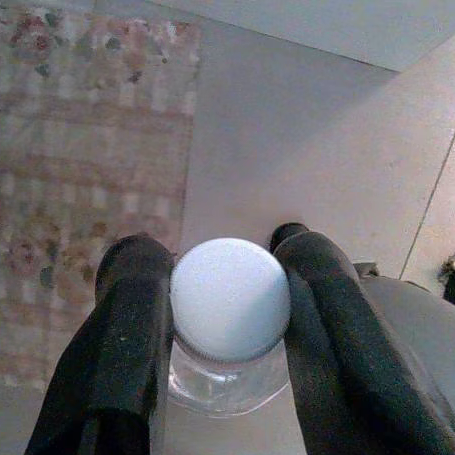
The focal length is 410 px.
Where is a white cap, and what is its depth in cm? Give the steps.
Location: (229, 285)
Opposite edges: (230, 238), (230, 361)
Size in the image = 361 − 238 = 123 px
True size ≈ 2.6 cm
Depth = focal length × true size / size in the image = 410 × 2.6 / 123 = 8.7 cm
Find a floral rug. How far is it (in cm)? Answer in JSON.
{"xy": [71, 122], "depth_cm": 66.0}
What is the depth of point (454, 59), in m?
0.607
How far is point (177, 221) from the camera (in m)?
0.670
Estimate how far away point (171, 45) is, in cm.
63.5
